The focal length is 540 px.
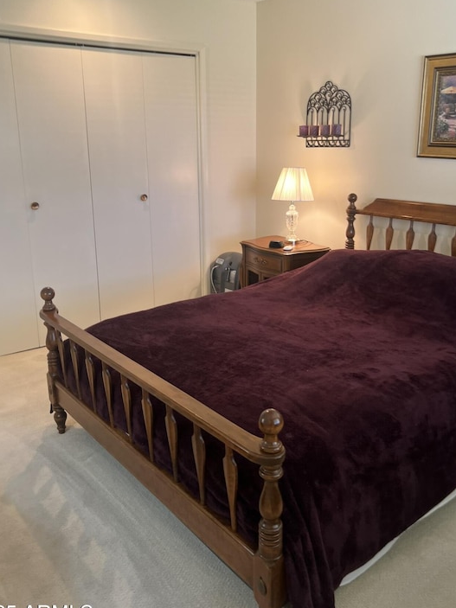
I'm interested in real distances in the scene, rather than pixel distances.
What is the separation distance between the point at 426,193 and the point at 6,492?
2660 mm

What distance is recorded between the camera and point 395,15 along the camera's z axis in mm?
3095

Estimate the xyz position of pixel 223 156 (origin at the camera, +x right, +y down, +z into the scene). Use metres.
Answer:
(-0.03, -1.17, 4.25)

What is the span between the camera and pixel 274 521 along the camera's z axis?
4.79 feet

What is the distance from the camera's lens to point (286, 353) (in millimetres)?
2246

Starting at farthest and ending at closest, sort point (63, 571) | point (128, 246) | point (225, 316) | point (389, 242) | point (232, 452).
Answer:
point (128, 246) > point (389, 242) > point (225, 316) > point (63, 571) > point (232, 452)

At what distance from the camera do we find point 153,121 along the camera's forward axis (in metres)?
3.90

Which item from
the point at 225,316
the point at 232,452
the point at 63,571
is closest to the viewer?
the point at 232,452

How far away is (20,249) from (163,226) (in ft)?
3.46

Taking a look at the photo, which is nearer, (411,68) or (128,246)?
(411,68)

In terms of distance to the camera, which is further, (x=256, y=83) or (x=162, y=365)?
(x=256, y=83)

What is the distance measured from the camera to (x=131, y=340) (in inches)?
94.1

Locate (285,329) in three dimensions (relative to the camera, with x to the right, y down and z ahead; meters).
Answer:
(0.27, 0.12, 2.53)

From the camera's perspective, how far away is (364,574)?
73.5 inches

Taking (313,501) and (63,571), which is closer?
(313,501)

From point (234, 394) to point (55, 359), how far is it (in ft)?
3.64

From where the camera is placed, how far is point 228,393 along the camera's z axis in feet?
6.26

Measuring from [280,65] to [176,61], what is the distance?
770 millimetres

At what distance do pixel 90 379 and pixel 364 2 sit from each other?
2.77 m

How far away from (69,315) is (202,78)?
1998 mm

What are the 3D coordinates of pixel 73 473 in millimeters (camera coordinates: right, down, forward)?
(-673, 740, 2437)

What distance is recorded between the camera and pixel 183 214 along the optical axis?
4.20 m

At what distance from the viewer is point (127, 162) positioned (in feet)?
12.7
